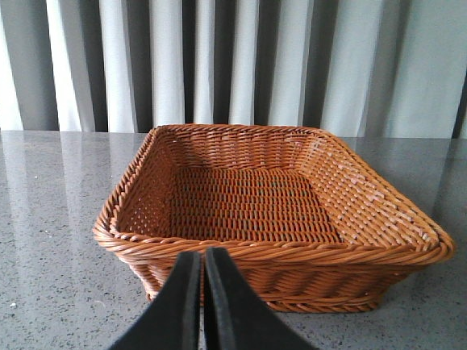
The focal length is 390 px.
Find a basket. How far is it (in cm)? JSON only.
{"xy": [317, 231], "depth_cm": 38.7}
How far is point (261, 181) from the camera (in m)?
0.510
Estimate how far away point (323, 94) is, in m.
0.787
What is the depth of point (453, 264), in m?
0.359
